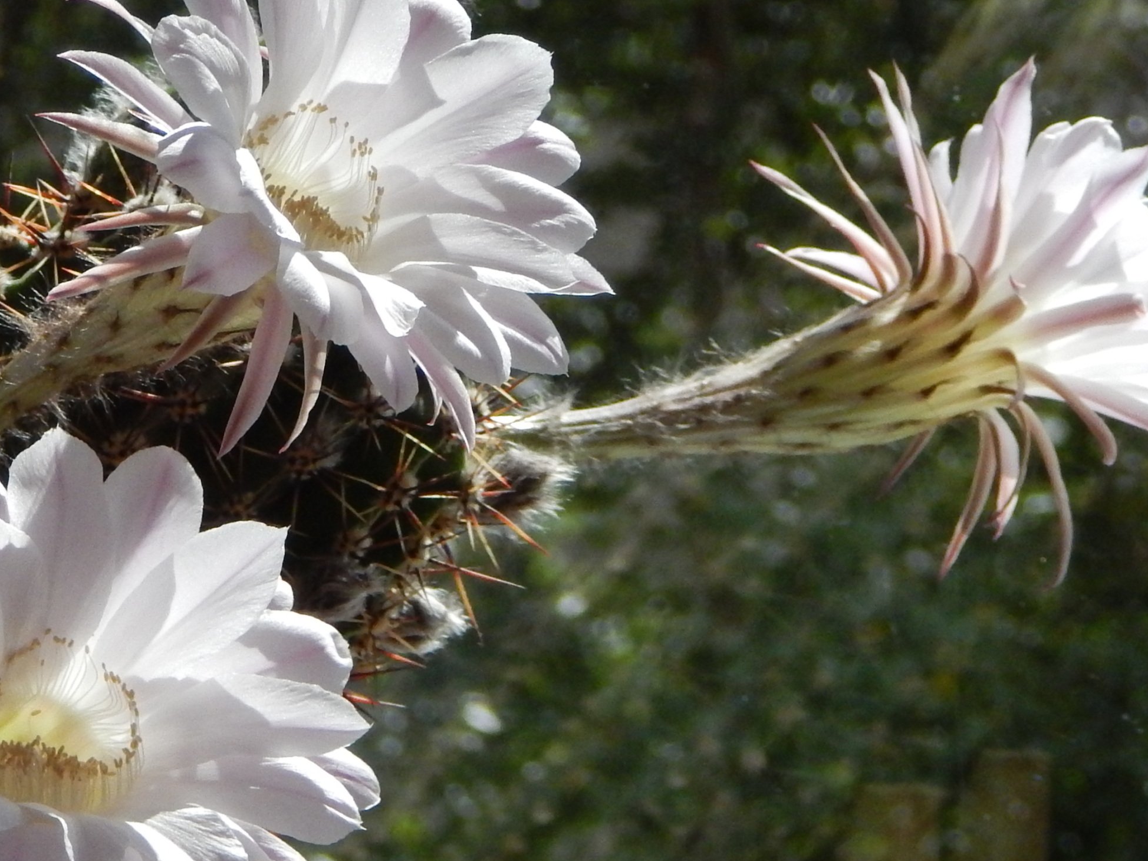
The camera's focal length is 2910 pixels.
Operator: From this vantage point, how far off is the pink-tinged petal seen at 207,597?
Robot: 463 mm
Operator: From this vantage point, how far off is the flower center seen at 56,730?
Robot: 471 mm
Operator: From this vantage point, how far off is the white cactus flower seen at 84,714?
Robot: 469 mm
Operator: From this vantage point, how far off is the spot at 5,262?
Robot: 553 mm
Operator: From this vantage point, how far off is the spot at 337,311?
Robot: 433 mm
